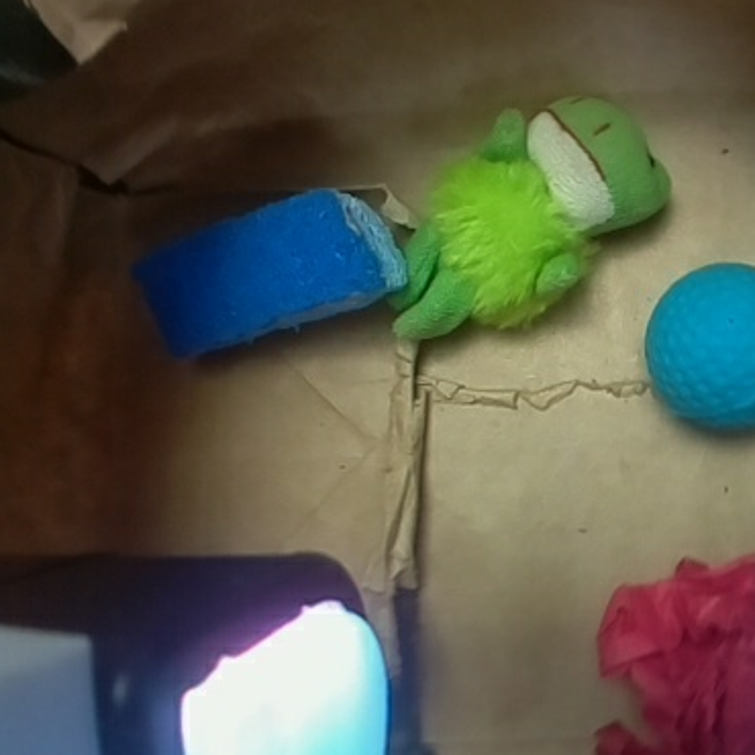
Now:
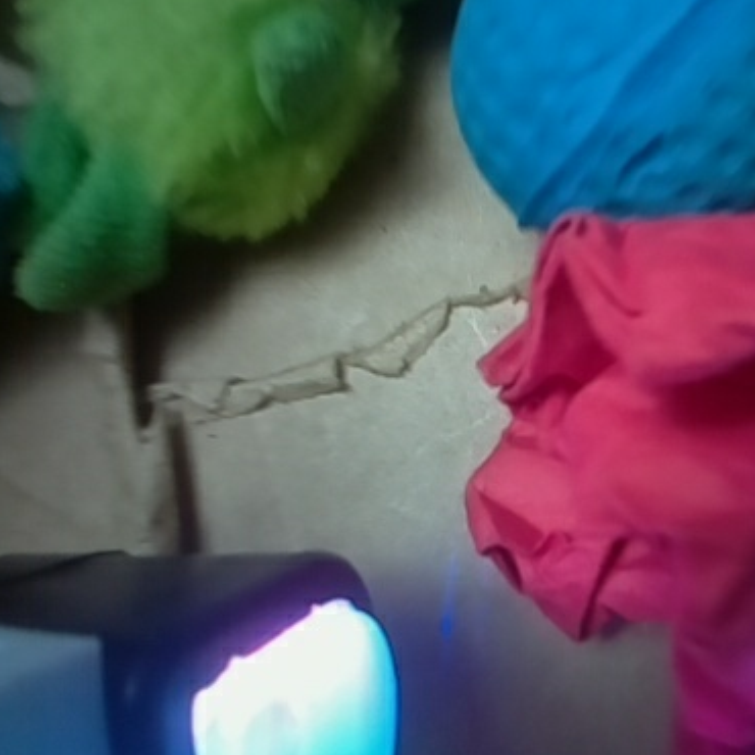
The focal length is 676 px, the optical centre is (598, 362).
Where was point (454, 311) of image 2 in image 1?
[577, 387]
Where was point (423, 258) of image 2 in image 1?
[570, 357]
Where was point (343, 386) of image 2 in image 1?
[514, 406]
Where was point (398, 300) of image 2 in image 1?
[552, 374]
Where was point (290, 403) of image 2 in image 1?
[486, 406]
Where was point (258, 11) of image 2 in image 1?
[548, 250]
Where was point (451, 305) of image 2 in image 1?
[577, 383]
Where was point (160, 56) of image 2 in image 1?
[499, 254]
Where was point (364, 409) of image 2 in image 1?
[521, 420]
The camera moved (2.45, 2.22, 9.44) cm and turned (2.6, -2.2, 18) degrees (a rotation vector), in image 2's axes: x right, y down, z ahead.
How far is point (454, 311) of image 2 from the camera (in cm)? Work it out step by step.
In image 1: (577, 387)
Lens distortion: small
With the camera's turn undone = (577, 387) rotated by (-2.6, 2.2, -18) degrees = (616, 419)
Parallax in x = 616 - 454 = 162 px
Pixels from centre = 616 - 598 = 18 px
Depth = (focal length * move right - pixels from centre * move ahead) / parallax = (676 * 2.45 - 18 * 9.44) / 162 = (1656.2 - 169.92) / 162 = 1486.28 / 162 = 9.2 cm
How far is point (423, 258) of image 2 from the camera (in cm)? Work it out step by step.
In image 1: (570, 357)
Lens distortion: small
With the camera's turn undone = (570, 357) rotated by (-2.6, 2.2, -18) degrees = (600, 392)
Parallax in x = 600 - 423 = 177 px
Pixels from centre = 600 - 598 = 2 px
Depth = (focal length * move right - pixels from centre * move ahead) / parallax = (676 * 2.45 - 2 * 9.44) / 177 = (1656.2 - 18.88) / 177 = 1637.32 / 177 = 9.3 cm
